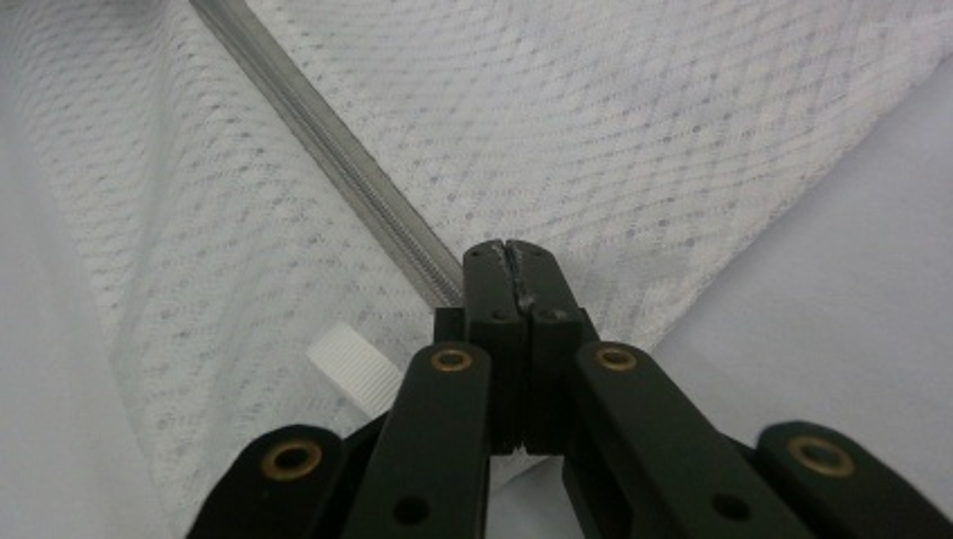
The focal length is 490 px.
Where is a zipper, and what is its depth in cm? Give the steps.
Position in the image: (338, 144)
Endpoints: (315, 159), (349, 133)
Span in pixels = sqrt((349 - 315)^2 + (159 - 133)^2) = 43 px
Actual span ≈ 1.3 cm
Distance from the camera = focal length * actual span / span in pixels = 490 * 1.3 / 43 = 14.8 cm
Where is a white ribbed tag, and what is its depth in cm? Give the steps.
Position in the image: (354, 362)
Endpoints: (339, 388), (377, 350)
Span in pixels = sqrt((377 - 339)^2 + (388 - 350)^2) = 54 px
Actual span ≈ 1.0 cm
Distance from the camera = focal length * actual span / span in pixels = 490 * 1.0 / 54 = 9.1 cm
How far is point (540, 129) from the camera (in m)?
0.142
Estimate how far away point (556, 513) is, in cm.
9.3
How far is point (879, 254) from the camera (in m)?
0.108
